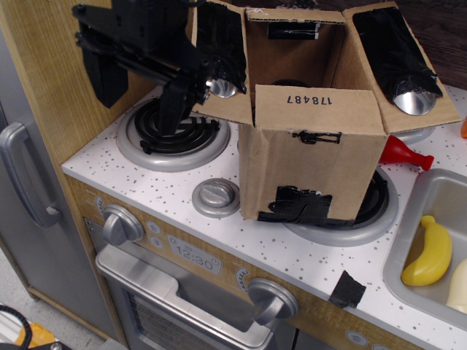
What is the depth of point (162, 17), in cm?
26.1
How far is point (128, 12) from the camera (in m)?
0.25
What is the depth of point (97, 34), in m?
0.29
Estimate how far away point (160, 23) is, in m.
0.26
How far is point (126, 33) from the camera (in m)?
0.27
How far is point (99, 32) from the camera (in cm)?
27.9
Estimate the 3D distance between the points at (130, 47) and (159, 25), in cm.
2.4
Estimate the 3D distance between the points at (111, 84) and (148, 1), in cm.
9.3
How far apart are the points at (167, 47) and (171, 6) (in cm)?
2.4
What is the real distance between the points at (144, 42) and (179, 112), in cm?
4.9
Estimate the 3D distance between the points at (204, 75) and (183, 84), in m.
0.02
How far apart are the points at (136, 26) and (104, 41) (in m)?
0.05
